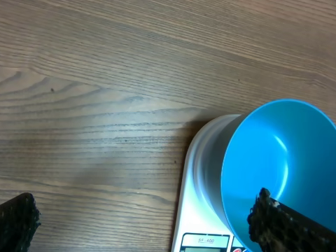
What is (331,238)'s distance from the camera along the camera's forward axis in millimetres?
65

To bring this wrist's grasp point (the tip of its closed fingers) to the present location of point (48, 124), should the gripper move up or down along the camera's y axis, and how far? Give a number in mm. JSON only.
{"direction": "up", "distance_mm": 35}

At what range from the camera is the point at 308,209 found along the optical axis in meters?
0.287

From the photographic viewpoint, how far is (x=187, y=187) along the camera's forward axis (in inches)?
11.27

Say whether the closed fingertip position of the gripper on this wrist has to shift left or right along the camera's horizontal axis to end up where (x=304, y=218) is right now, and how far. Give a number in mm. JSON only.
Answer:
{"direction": "right", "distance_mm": 53}

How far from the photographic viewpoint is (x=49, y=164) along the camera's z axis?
0.250 metres

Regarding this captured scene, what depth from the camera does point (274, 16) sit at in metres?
0.387

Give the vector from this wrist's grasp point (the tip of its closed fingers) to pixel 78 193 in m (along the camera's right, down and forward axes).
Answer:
(-0.097, 0.046, 0.165)

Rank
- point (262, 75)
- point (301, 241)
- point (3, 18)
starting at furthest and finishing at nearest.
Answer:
point (262, 75) → point (3, 18) → point (301, 241)

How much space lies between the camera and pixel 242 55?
358 millimetres

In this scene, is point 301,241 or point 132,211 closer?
point 301,241

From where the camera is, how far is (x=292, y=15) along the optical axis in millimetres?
401

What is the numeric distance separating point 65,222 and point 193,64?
0.859 feet

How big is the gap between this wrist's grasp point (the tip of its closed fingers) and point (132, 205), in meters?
0.202

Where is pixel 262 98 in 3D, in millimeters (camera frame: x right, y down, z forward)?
(145, -42, 365)

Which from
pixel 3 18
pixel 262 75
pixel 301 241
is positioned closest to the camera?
pixel 301 241

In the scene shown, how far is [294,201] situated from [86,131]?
0.903 ft

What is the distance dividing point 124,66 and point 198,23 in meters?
0.132

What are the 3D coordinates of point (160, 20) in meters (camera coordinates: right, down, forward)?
(-0.011, -0.146, 0.314)

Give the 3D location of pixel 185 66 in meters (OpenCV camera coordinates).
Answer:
(0.023, -0.083, 0.322)

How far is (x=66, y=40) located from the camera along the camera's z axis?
26.7 cm

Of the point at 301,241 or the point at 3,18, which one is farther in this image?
the point at 3,18

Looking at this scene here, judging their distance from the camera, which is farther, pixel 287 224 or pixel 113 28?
pixel 113 28

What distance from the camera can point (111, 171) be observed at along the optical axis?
0.275 m

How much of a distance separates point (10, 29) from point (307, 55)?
1.471ft

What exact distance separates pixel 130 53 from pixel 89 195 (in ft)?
0.610

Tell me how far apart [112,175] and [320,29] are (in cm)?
43.3
